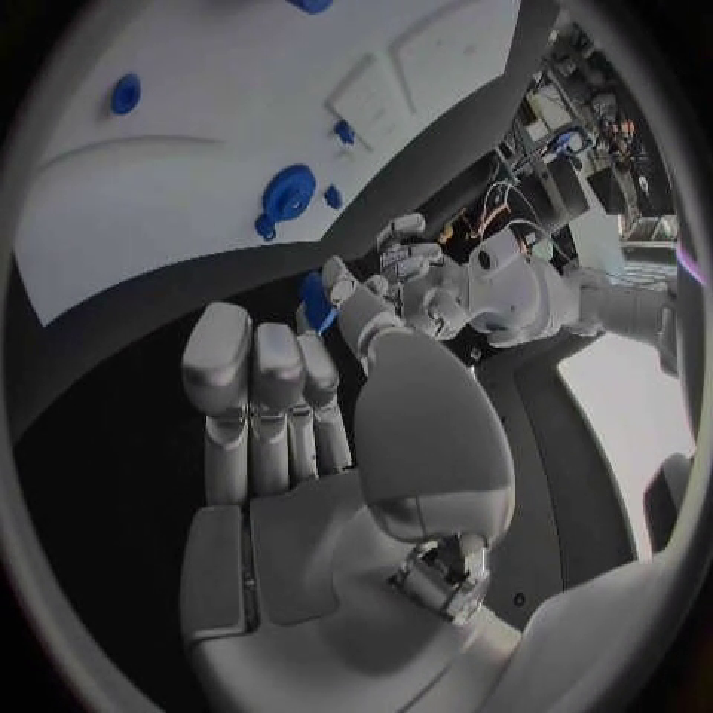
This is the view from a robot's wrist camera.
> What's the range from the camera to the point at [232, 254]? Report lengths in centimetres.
22.2 centimetres
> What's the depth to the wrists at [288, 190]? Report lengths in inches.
6.5 inches
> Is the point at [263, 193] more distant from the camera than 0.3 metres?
no
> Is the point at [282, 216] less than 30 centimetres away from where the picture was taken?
yes
